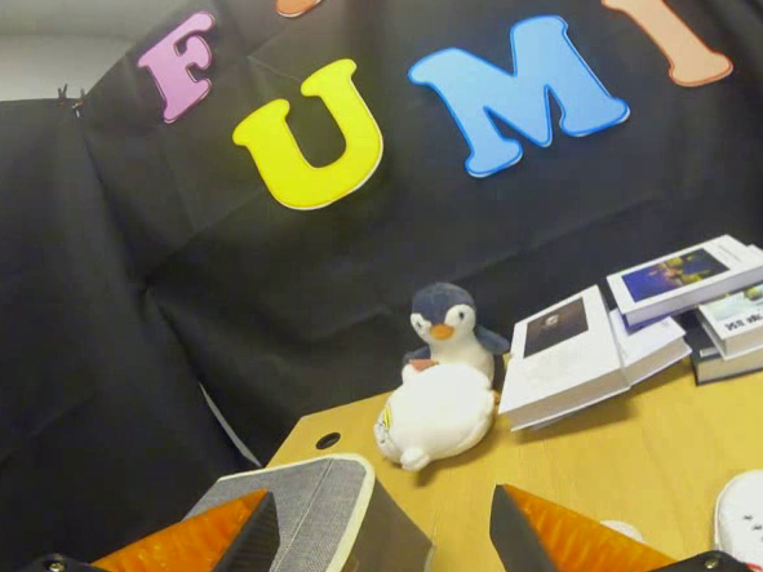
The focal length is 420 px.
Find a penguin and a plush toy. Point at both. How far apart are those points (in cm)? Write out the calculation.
Penguin: pixel (461, 341), depth ≈ 65.6 cm
Plush toy: pixel (433, 421), depth ≈ 54.9 cm
Gap across the image ≈ 13.2 cm
Depth gap = 65.6 - 54.9 = 10.7 cm
Total distance = sqrt(gap across the image^2 + depth gap^2) = sqrt(13.2^2 + 10.7^2) = 17.0 cm
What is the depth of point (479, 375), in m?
0.587
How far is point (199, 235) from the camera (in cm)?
96.4
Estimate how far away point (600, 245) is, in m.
0.743
